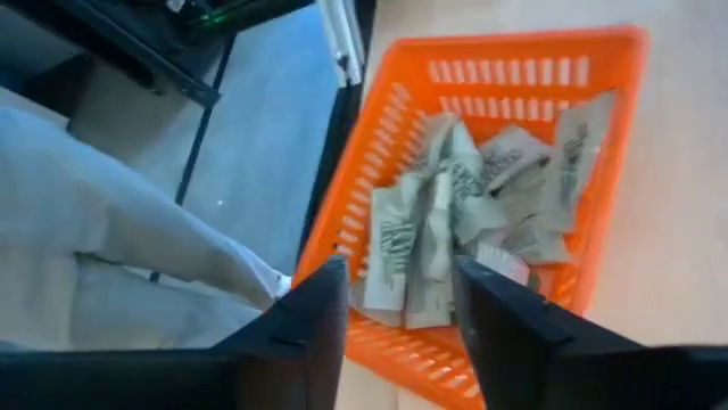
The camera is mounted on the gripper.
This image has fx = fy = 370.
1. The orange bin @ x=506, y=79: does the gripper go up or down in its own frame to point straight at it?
You'd move up.
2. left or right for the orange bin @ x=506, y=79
Right, no doubt.
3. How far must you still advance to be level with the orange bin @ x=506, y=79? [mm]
94 mm ahead.
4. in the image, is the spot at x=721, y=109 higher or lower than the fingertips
The spot at x=721, y=109 is higher in the image.
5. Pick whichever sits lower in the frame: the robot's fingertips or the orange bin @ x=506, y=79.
The robot's fingertips are lower in the frame.
